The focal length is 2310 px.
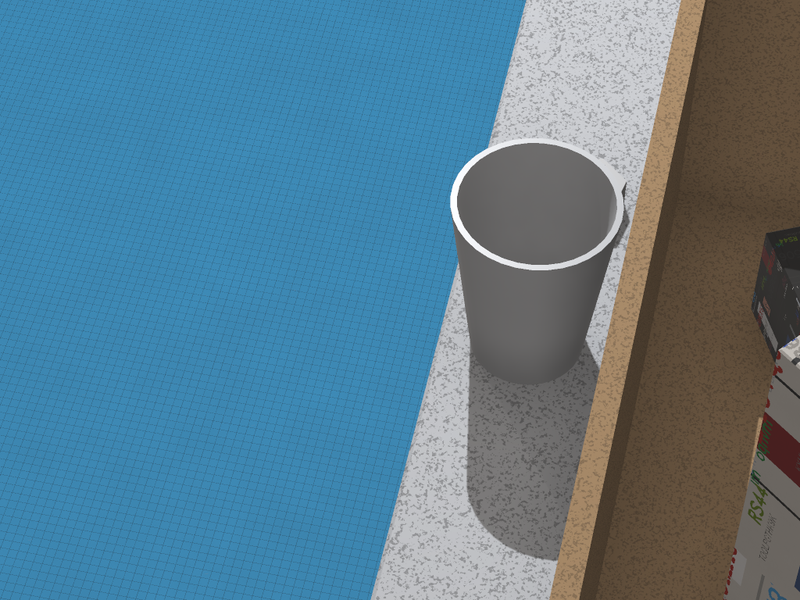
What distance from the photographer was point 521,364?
1.08 meters

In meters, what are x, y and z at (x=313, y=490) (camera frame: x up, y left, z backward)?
(-0.177, 0.081, -2.153)

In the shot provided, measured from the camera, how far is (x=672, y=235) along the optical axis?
1.15 metres

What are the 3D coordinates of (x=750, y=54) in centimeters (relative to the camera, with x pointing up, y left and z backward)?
(11.4, -16.3, -107.3)

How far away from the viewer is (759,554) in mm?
936

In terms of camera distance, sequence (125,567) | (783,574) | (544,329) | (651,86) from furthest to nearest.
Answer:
(125,567) > (651,86) > (544,329) > (783,574)

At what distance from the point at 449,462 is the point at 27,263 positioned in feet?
4.32

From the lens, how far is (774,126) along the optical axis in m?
1.11

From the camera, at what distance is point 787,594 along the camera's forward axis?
93.5 centimetres

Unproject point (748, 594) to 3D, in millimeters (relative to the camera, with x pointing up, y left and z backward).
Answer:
(-123, -145, -962)

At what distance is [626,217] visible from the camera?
1160 mm

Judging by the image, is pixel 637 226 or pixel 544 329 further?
pixel 544 329

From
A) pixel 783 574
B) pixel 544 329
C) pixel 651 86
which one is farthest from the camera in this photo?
pixel 651 86

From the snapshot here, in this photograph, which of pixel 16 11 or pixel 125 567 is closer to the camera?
pixel 125 567

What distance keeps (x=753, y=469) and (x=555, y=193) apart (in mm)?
216

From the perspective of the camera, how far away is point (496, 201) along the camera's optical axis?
1075 millimetres

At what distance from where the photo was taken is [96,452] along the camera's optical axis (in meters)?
2.18

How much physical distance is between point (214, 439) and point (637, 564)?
3.906ft

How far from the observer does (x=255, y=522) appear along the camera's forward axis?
2.13 metres

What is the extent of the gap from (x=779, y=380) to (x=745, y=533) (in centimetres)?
10.5

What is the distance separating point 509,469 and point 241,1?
5.097ft

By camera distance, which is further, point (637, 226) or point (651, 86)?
point (651, 86)

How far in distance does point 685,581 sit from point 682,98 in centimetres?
21.6
